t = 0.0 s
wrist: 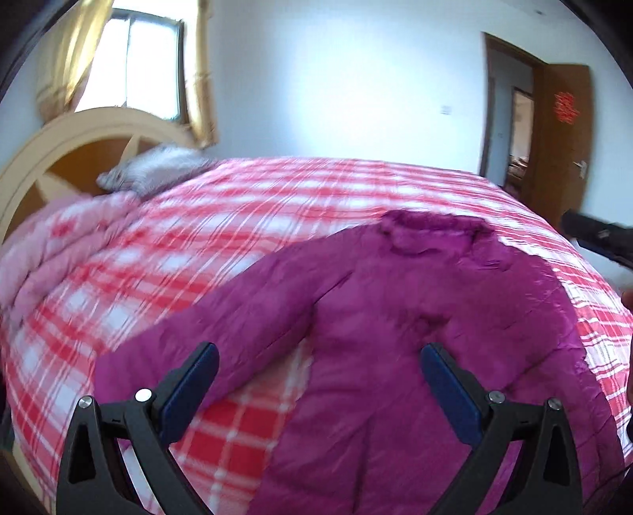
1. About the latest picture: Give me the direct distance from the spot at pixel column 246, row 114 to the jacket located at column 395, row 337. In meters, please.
2.42
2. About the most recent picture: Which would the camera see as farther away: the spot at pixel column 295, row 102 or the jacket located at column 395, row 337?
spot at pixel column 295, row 102
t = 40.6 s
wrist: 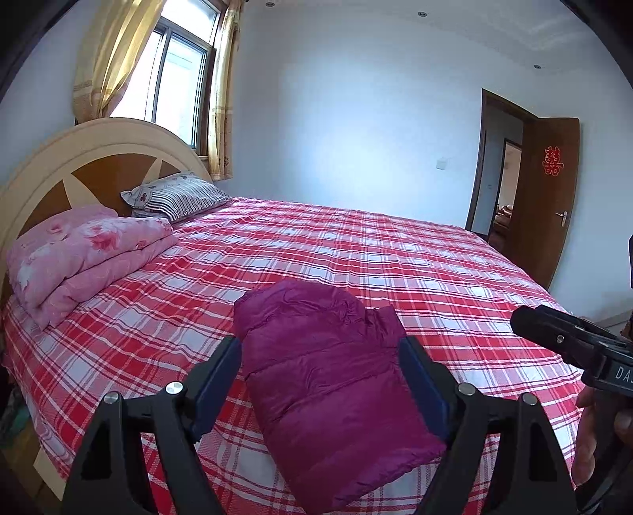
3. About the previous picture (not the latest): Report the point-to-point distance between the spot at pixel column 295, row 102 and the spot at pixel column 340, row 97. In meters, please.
0.41
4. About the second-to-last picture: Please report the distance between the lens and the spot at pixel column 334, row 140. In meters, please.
1.99
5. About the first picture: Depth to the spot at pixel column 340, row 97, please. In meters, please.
1.76
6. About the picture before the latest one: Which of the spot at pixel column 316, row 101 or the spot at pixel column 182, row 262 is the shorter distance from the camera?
spot at pixel column 182, row 262
